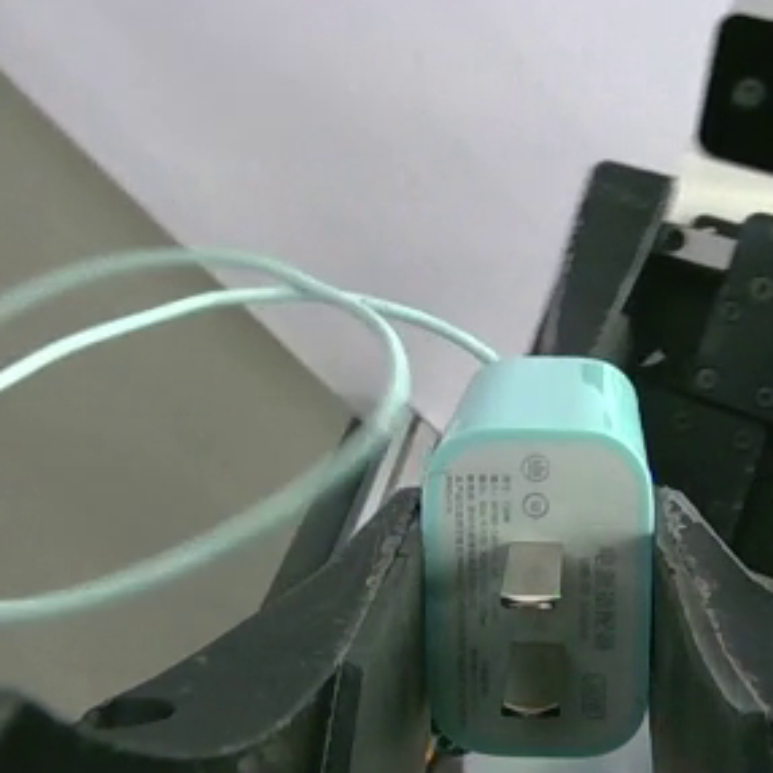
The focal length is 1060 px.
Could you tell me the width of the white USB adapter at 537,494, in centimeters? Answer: Approximately 2.6 centimeters.
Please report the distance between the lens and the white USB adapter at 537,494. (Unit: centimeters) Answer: Around 12.2 centimeters.
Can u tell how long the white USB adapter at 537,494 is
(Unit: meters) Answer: Around 0.050 meters, longest side.
